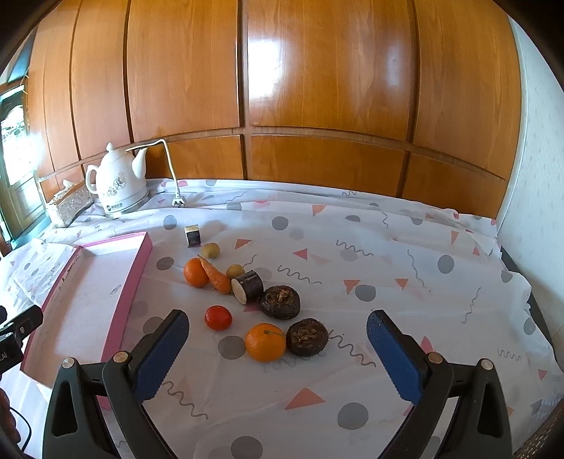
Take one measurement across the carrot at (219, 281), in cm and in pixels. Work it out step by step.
True span ≈ 5.4 cm
Opposite edges: (201, 262), (230, 292)
Span in the image = √((230 - 201)² + (292 - 262)²) = 42 px
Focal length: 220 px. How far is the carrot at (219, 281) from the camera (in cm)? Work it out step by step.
Depth = focal length · true span / span in the image = 220 · 5.4 / 42 = 28.3 cm
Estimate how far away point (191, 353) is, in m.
0.20
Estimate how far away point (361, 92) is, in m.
0.35
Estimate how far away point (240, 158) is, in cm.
49.6
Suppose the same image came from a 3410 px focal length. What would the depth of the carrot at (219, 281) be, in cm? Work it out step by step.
Depth = focal length · true span / span in the image = 3410 · 5.4 / 42 = 438.4 cm
